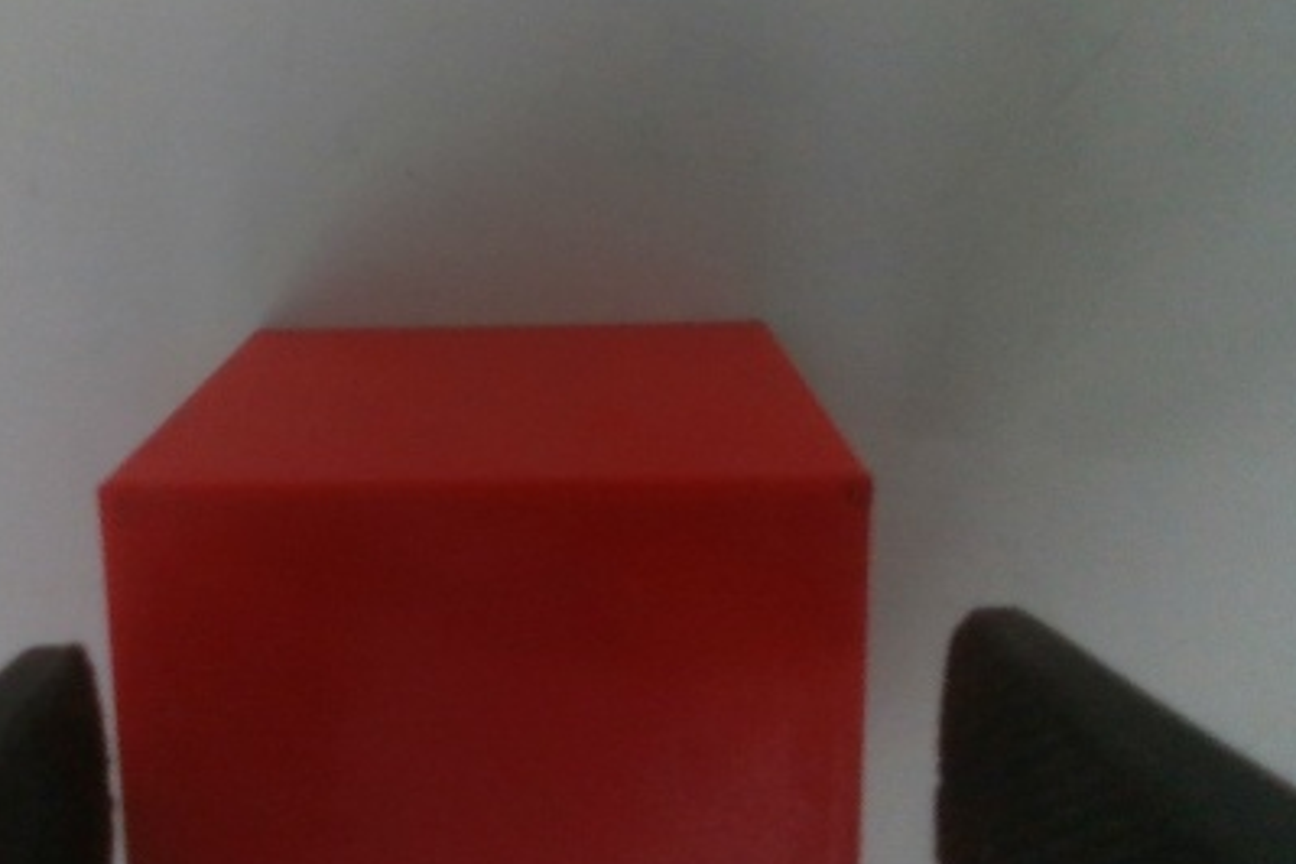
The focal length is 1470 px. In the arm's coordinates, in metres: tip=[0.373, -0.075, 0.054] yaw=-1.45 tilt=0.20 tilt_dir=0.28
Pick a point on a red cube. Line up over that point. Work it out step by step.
Red cube: pixel (492, 544)
Spot straight below the gripper: (549, 727)
Offset right in the image ≈ -0.002 m
Offset up in the image ≈ 0.022 m
Image right, in the arm's axes = (cos(yaw), sin(yaw)) = (cos(-1.45), sin(-1.45)) = (0.121, -0.993)
Image up, in the arm's axes = (-sin(yaw), cos(yaw)) = (0.993, 0.121)
Move = offset right × image right + offset up × image up = -0.002 × (0.121, -0.993) + 0.022 × (0.993, 0.121) = (0.022, 0.005) m
Target = tip + move = (0.373, -0.075) + (0.022, 0.005) = (0.395, -0.070) m
Distance to move = √(0.022² + 0.005²) = 0.023 m
Lined up to begin with (within 0.02 m)? 0.023 ≥ 0.02, so no
